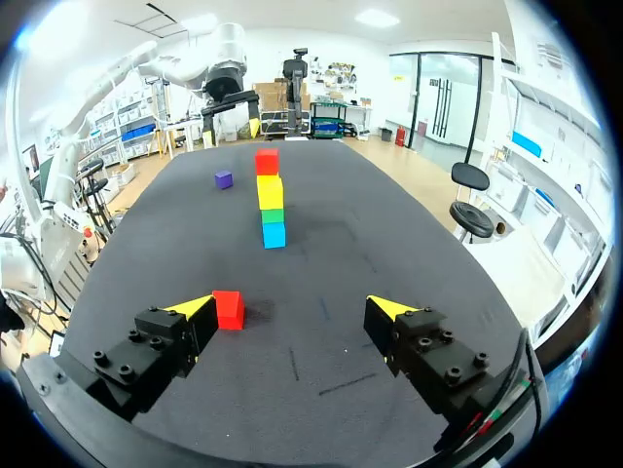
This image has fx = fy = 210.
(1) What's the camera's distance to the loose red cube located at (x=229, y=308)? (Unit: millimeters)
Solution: 178 mm
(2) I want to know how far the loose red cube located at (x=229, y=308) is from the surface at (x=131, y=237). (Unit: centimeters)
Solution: 28.0 cm
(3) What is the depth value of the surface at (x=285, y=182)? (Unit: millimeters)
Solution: 463 mm
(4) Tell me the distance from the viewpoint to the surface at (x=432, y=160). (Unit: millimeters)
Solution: 3523 mm
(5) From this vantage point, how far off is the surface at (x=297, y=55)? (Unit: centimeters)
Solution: 202.9 cm
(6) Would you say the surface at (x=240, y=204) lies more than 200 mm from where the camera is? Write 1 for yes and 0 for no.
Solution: 1
